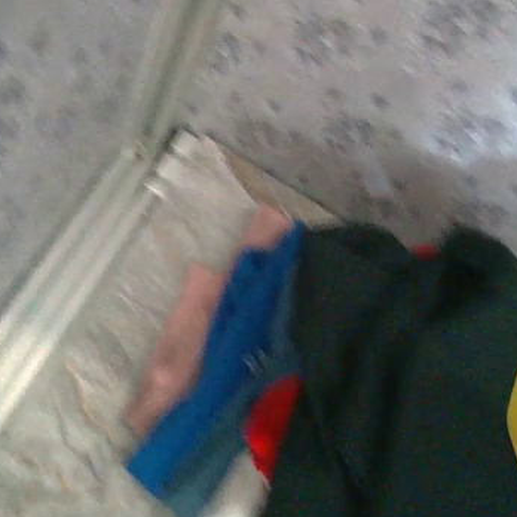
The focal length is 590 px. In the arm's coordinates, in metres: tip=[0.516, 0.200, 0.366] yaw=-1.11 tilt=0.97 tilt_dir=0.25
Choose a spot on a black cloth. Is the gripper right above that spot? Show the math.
Black cloth: pixel (413, 345)
Going straight down, the gripper lands at: (73, 467)
Offset right in the image ≈ 0.156 m
Offset up in the image ≈ 0.053 m
Image right, in the arm's axes = (cos(yaw), sin(yaw)) = (cos(-1.11), sin(-1.11)) = (0.445, -0.896)
Image up, in the arm's axes = (-sin(yaw), cos(yaw)) = (0.896, 0.445)
Move = offset right × image right + offset up × image up = 0.156 × (0.445, -0.896) + 0.053 × (0.896, 0.445) = (0.117, -0.116) m
Goal = tip + move = (0.516, 0.200) + (0.117, -0.116) = (0.633, 0.084) m
Distance to move = √(0.117² + (-0.116)²) = 0.165 m
Lined up (within 0.02 m)? 0.165 ≥ 0.02, so no
